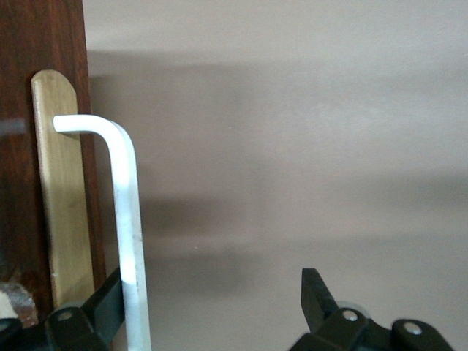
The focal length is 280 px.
I'm the arm. In my wrist camera, how far is the white handle above or below where I'm pointing? -> 8.5 centimeters up
Can you confirm the white handle lies to the right of the end effector? -> no
